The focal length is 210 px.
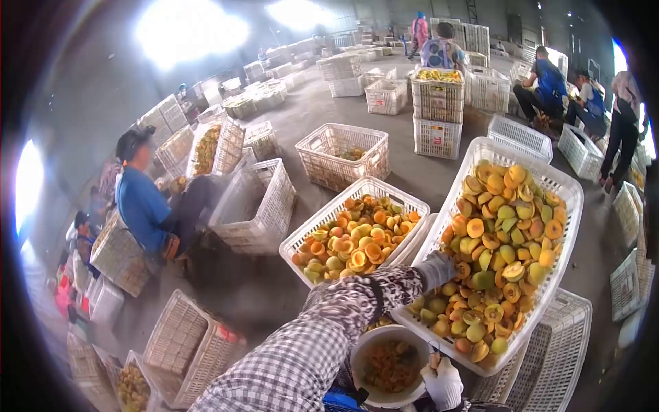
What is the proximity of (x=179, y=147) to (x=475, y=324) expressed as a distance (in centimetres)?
274.1

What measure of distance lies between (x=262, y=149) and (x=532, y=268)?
1863 millimetres

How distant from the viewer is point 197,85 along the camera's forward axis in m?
3.488

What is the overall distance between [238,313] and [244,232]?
2.349 ft

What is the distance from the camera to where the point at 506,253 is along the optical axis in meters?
0.376

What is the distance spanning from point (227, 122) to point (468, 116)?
2.007 meters

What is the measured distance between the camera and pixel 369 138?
1.290m

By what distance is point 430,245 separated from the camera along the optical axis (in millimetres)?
463

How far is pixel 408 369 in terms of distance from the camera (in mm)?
614

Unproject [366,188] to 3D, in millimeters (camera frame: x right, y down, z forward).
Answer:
(128, -105, 969)

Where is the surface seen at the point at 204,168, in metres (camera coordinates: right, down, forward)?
(-1.017, -0.329, 1.337)

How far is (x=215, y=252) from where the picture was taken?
114.7cm

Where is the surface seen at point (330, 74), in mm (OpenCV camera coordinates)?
(-118, -1803, 2342)

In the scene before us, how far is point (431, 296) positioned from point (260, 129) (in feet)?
6.441

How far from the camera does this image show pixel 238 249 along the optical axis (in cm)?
112.0

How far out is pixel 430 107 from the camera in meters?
1.106

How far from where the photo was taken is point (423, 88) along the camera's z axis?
40.09 inches
